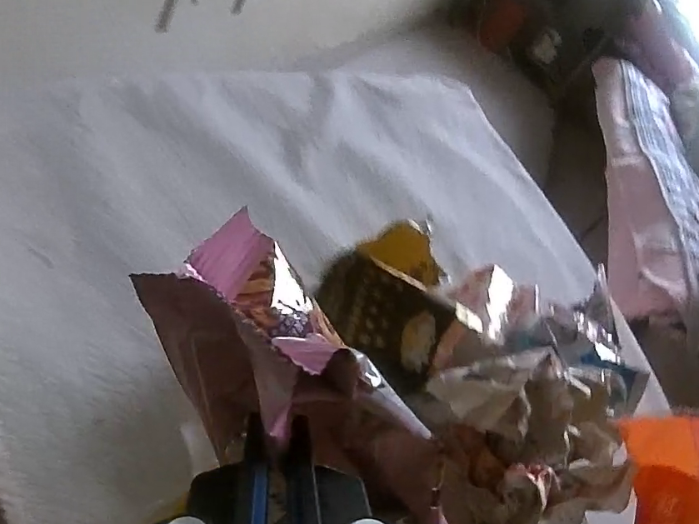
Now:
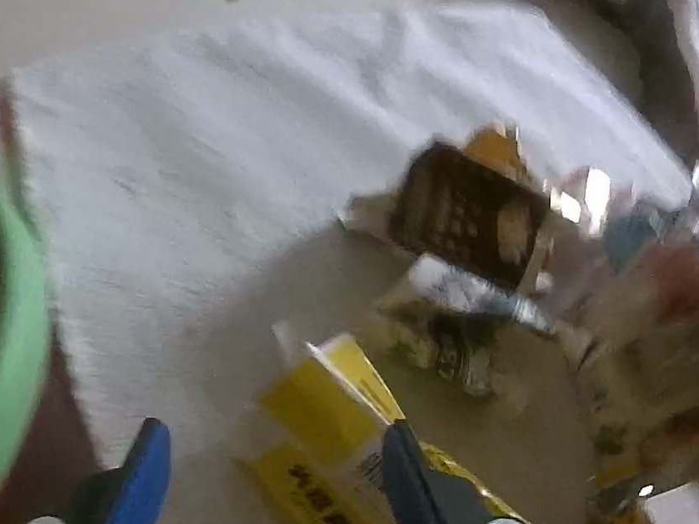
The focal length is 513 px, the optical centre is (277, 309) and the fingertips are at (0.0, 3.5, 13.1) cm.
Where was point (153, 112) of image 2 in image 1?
[72, 171]
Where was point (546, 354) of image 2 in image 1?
[435, 470]
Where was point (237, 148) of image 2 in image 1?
[151, 222]
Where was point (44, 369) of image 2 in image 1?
out of view
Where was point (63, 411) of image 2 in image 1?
out of view
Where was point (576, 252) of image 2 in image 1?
[476, 355]
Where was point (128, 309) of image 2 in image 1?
[39, 394]
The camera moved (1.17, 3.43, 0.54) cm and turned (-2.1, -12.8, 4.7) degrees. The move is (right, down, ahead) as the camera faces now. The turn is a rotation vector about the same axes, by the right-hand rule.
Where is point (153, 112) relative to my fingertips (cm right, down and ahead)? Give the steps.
In image 1: (72, 171)
Lens distortion: too large to triangulate
Depth by eye ≈ 27.6 cm
Right of the camera ≈ -7.2 cm
Down from the camera ≈ -11.4 cm
Offset = (right, down, depth) − fingertips = (-7.2, -11.4, 27.6) − (0.0, 3.5, 13.1) = (-7.2, -14.9, 14.5) cm
If I closed now, would that point be between the fingertips? no
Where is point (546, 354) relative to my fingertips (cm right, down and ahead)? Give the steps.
In image 1: (435, 470)
Lens distortion: large, but it mostly cancels out here
Corrected for the turn = (435, 470) rotated by (2.1, 12.8, -4.7) degrees = (583, 446)
Parallax in y = 446 − 354 = 92 px
Pixels from centre = 446 − 309 = 137 px
Depth = (focal length × move down − pixels from centre × move ahead) ÷ parallax = (513 × 3.43 − 137 × 0.54) ÷ 92 = (1759.59 − 73.98) ÷ 92 = 1685.61 ÷ 92 = 18.3 cm
Right of the camera ≈ 10.7 cm
Down from the camera ≈ 1.8 cm
Offset = (right, down, depth) − fingertips = (10.7, 1.8, 18.3) − (0.0, 3.5, 13.1) = (10.7, -1.7, 5.2) cm
If I closed now, would that point be between the fingertips? no
